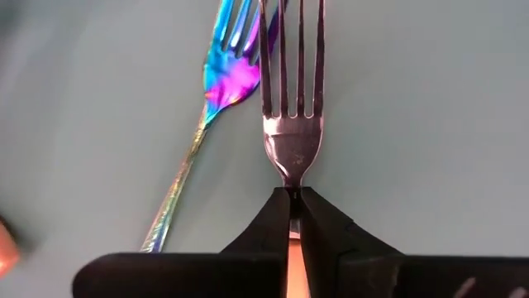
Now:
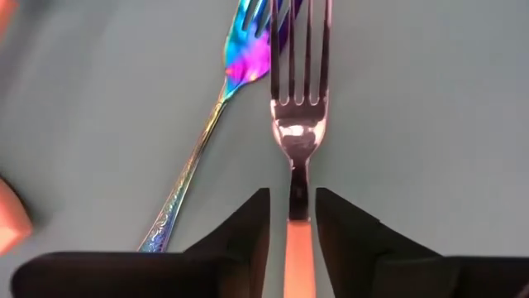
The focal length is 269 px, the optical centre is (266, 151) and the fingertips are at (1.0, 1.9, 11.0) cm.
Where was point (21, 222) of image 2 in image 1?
[8, 250]
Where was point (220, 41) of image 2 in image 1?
[199, 61]
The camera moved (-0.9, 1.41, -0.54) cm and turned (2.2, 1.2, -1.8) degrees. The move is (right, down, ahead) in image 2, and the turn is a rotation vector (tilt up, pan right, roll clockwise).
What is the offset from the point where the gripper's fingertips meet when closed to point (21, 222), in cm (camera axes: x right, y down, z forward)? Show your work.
In image 1: (8, 250)
Lens distortion: small
Corrected for the turn = (8, 250) rotated by (-2.2, -1.2, 1.8) degrees = (-10, 256)
Parallax in y = 256 − 222 = 34 px
Pixels from centre = 256 − 151 = 105 px
Depth = (focal length × move down − pixels from centre × move ahead) ÷ parallax = (269 × 1.41 − 105 × (-0.54)) ÷ 34 = (379.29 − (-56.7)) ÷ 34 = 435.99 ÷ 34 = 12.8 cm
Right of the camera = (x − centre x) × depth ÷ focal length = (21 − 266) × 12.8 ÷ 269 = -11.7 cm
Down from the camera = (y − centre y) × depth ÷ focal length = (222 − 151) × 12.8 ÷ 269 = 3.4 cm
Offset = (right, down, depth) − fingertips = (-11.7, 3.4, 12.8) − (1.0, 1.9, 11.0) = (-12.7, 1.5, 1.8) cm
Is that point where the fingertips would close? no
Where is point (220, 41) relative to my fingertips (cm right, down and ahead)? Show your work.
In image 1: (199, 61)
Lens distortion: small
Corrected for the turn = (199, 61) rotated by (-2.2, -1.2, 1.8) degrees = (197, 70)
Parallax in y = 70 − 41 = 29 px
Pixels from centre = 70 − 151 = -81 px
Depth = (focal length × move down − pixels from centre × move ahead) ÷ parallax = (269 × 1.41 − (-81) × (-0.54)) ÷ 29 = (379.29 − 43.74) ÷ 29 = 335.55 ÷ 29 = 11.6 cm
Right of the camera = (x − centre x) × depth ÷ focal length = (220 − 266) × 11.6 ÷ 269 = -2.0 cm
Down from the camera = (y − centre y) × depth ÷ focal length = (41 − 151) × 11.6 ÷ 269 = -4.7 cm
Offset = (right, down, depth) − fingertips = (-2.0, -4.7, 11.6) − (1.0, 1.9, 11.0) = (-3.0, -6.6, 0.6) cm
Is that point where the fingertips would close? no
